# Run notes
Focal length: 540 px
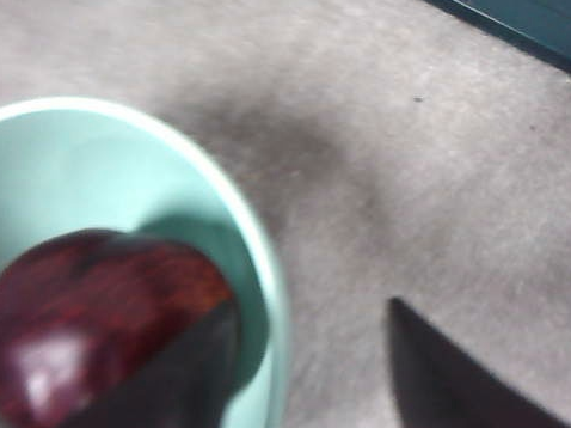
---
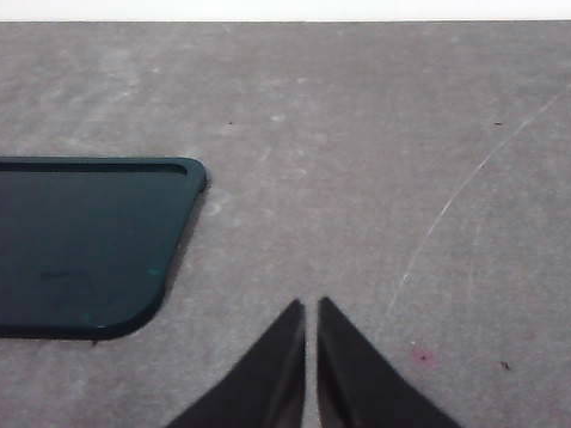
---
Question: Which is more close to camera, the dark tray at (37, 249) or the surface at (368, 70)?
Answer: Going with the dark tray at (37, 249).

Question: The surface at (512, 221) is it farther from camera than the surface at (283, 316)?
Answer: yes

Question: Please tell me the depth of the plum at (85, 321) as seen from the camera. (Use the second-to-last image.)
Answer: Its depth is about 4.6 inches.

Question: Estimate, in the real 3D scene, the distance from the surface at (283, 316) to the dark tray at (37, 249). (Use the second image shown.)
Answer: roughly 10.1 inches

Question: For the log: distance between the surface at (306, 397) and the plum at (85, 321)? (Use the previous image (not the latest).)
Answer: Somewhere around 3.0 inches.

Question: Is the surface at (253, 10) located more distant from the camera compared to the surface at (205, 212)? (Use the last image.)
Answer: yes

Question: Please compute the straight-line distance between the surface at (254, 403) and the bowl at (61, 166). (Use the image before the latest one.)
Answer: Roughly 3.3 inches in a straight line.

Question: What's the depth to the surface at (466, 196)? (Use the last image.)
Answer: Approximately 14.0 inches.

